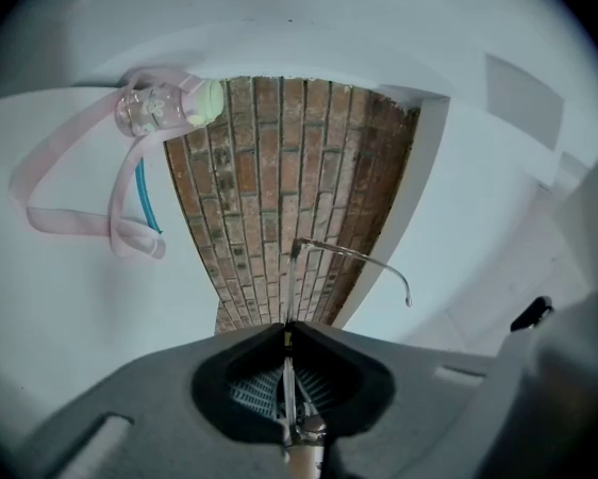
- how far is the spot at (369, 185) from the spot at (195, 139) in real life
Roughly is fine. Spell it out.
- fifty-three centimetres
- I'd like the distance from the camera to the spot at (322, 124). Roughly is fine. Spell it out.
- thirty-seven centimetres
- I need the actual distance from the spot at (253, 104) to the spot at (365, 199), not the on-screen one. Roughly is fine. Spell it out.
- forty-four centimetres
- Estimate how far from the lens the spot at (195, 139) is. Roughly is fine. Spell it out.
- thirty-two centimetres
